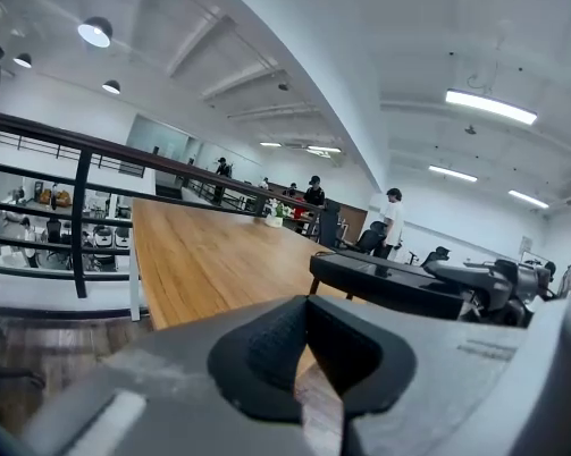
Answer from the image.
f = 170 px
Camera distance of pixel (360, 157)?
About 279.4cm.
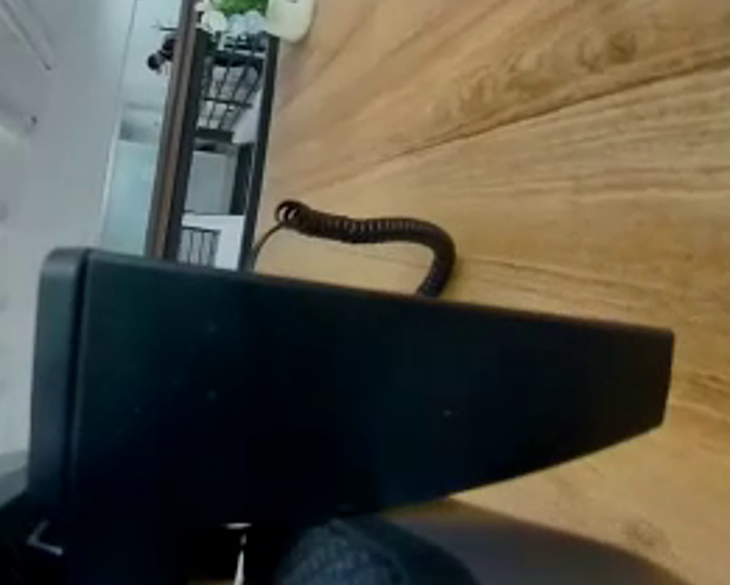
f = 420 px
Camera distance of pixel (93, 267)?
About 5.3cm.
